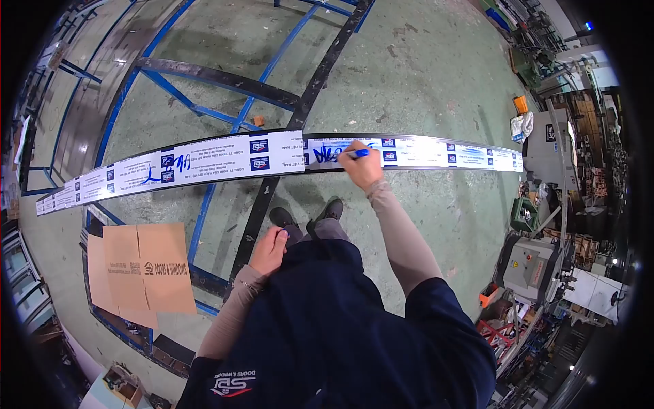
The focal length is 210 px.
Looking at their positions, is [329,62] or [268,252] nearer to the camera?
[268,252]

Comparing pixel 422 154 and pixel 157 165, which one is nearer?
pixel 157 165

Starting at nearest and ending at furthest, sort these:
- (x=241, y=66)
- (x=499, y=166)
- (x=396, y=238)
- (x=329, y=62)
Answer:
(x=396, y=238), (x=329, y=62), (x=499, y=166), (x=241, y=66)

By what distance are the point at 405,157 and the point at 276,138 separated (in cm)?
36.4

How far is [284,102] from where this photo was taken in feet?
1.78

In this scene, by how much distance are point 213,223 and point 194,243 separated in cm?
22.8

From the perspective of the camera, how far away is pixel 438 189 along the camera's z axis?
1.61 meters

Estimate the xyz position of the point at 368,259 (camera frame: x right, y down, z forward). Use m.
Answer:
(0.352, 0.392, 1.490)

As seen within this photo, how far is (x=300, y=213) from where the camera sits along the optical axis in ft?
4.63

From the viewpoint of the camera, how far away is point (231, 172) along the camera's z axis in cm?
44.2

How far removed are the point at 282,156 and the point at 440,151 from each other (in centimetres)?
49.3

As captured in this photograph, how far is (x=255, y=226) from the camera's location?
0.56m

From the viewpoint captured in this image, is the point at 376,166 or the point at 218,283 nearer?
the point at 376,166

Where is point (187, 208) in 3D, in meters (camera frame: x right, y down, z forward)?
(-0.957, 0.014, 1.289)

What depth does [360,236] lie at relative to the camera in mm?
1493

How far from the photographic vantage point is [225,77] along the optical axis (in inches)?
19.90

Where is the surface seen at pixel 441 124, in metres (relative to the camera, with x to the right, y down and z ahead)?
(1.086, -0.738, 1.561)

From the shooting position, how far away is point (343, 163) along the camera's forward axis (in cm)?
45.3

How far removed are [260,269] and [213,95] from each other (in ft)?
4.73

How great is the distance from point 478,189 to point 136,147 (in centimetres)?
327.7

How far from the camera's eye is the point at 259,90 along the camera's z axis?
1.747 feet

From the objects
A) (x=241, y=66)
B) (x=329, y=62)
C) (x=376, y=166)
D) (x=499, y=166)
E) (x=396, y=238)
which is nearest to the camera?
(x=396, y=238)

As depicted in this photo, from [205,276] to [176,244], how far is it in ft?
0.45
